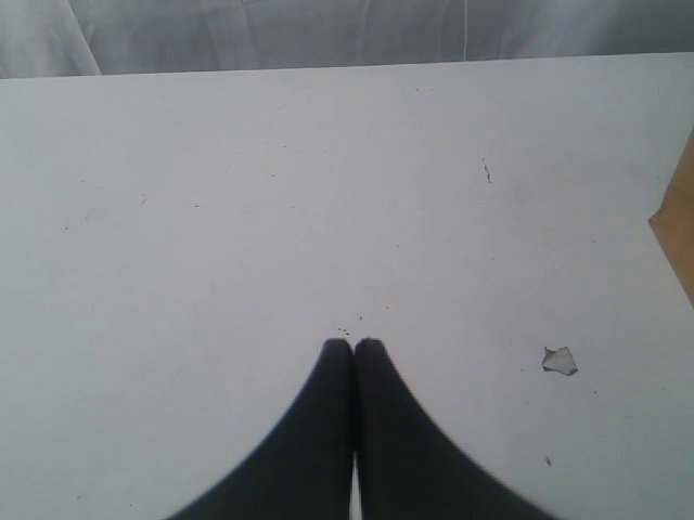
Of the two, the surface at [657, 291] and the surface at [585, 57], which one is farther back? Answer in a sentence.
Of the two, the surface at [657, 291] and the surface at [585, 57], the farther is the surface at [585, 57].

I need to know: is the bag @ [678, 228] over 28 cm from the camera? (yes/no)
Yes.

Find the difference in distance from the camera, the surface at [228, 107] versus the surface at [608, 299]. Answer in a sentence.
The depth of the surface at [228, 107] minus the depth of the surface at [608, 299] comes out to 25.2 cm.

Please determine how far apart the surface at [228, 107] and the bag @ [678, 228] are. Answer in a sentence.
The distance of the surface at [228, 107] from the bag @ [678, 228] is about 46.9 cm.

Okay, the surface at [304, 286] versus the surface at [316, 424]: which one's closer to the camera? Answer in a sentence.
Measured from the camera, the closer of the surface at [304, 286] and the surface at [316, 424] is the surface at [316, 424].

